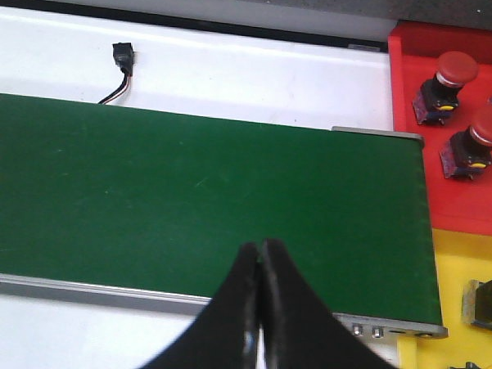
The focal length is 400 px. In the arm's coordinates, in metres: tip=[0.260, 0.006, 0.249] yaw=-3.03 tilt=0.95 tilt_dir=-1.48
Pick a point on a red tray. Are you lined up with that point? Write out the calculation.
Red tray: at (486, 204)
Spot straight below the gripper: (264, 360)
Offset right in the picture ≈ 0.214 m
Offset up in the picture ≈ 0.139 m
Picture right, in the arm's axes = (cos(yaw), sin(yaw)) = (cos(-3.03), sin(-3.03)) = (-0.994, -0.111)
Picture up, in the arm's axes = (-sin(yaw), cos(yaw)) = (0.111, -0.994)
Move = offset right × picture right + offset up × picture up = 0.214 × (-0.994, -0.111) + 0.139 × (0.111, -0.994) = (-0.197, -0.162) m
Target = tip + move = (0.260, 0.006) + (-0.197, -0.162) = (0.063, -0.156) m
Length of the move = √((-0.197)² + (-0.162)²) = 0.255 m
Lined up (within 0.02 m)? 0.255 ≥ 0.02, so no
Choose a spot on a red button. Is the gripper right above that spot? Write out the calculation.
Red button: at (457, 66)
Spot straight below the gripper: (264, 360)
Offset right in the picture ≈ 0.181 m
Offset up in the picture ≈ 0.238 m
Picture right, in the arm's axes = (cos(yaw), sin(yaw)) = (cos(-3.03), sin(-3.03)) = (-0.994, -0.111)
Picture up, in the arm's axes = (-sin(yaw), cos(yaw)) = (0.111, -0.994)
Move = offset right × picture right + offset up × picture up = 0.181 × (-0.994, -0.111) + 0.238 × (0.111, -0.994) = (-0.153, -0.257) m
Target = tip + move = (0.260, 0.006) + (-0.153, -0.257) = (0.107, -0.251) m
Length of the move = √((-0.153)² + (-0.257)²) = 0.299 m
Lined up (within 0.02 m)? 0.299 ≥ 0.02, so no
